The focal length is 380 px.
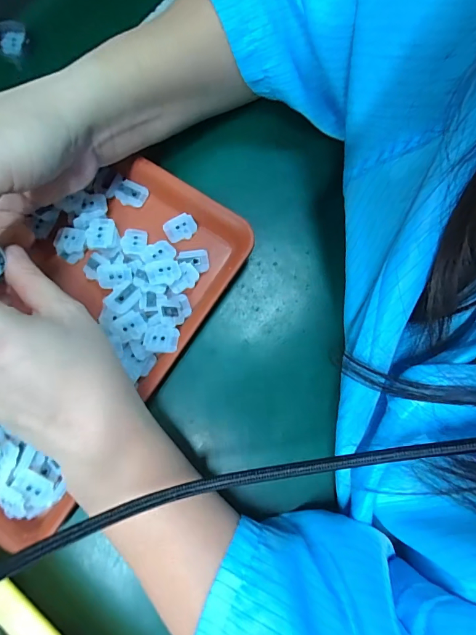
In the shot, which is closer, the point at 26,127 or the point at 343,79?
the point at 26,127

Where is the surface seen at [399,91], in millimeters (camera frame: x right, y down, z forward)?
(82, -116, 203)

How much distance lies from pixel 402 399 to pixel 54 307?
0.170 m

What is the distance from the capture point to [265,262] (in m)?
0.269

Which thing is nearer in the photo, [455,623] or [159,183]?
[455,623]

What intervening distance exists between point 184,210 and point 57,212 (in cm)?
8.8

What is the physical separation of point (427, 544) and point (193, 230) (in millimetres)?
222

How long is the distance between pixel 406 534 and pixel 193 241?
211 mm

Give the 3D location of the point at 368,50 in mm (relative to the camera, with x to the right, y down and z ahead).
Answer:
(69, -142, 210)

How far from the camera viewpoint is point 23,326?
0.157m

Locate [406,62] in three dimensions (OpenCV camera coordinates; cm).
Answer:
(8.4, -12.8, 19.9)

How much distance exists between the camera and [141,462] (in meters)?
0.171

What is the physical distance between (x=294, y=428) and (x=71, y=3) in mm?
1005

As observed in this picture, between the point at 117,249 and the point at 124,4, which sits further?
the point at 124,4

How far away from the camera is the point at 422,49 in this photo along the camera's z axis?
193 millimetres

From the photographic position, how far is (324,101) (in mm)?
265

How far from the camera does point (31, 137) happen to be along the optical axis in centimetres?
17.7

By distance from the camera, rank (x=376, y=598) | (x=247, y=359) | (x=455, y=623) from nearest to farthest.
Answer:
(x=455, y=623), (x=376, y=598), (x=247, y=359)

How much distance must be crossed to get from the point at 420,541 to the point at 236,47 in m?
0.285

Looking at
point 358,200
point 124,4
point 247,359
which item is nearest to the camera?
point 358,200

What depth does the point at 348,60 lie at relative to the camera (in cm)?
23.5

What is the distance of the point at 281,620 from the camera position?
5.96 inches

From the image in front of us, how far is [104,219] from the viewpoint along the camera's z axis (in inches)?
9.95
